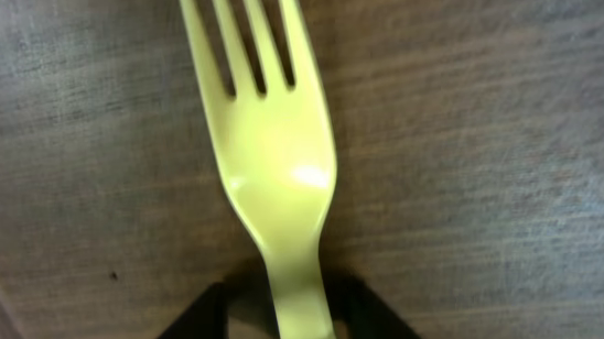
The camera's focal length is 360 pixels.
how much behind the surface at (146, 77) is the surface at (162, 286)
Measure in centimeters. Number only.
2.1
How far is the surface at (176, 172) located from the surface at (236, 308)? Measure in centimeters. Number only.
4.3
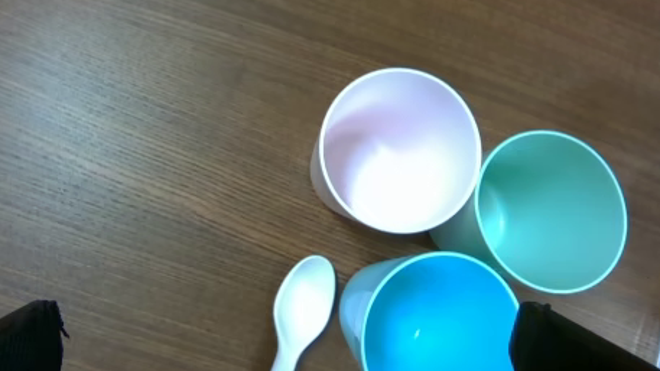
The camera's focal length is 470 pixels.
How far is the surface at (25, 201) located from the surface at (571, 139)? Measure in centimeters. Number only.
29.1
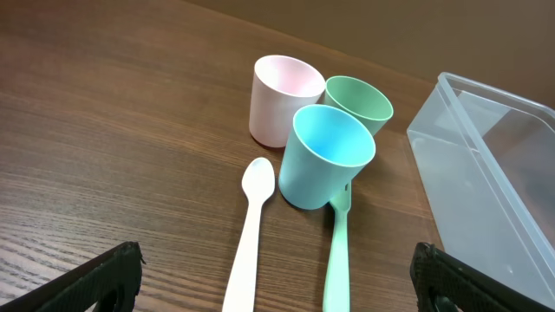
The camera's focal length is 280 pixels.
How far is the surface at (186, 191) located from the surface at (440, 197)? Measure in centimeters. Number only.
27.9
